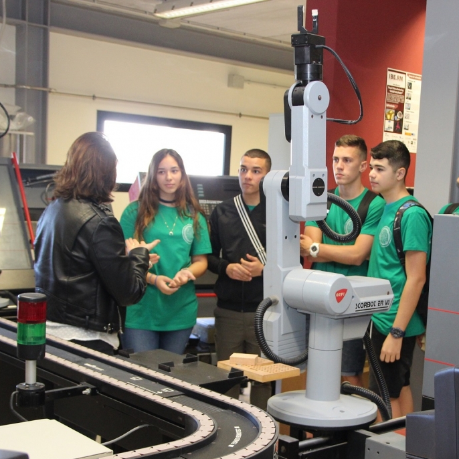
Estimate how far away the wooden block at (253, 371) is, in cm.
196.4
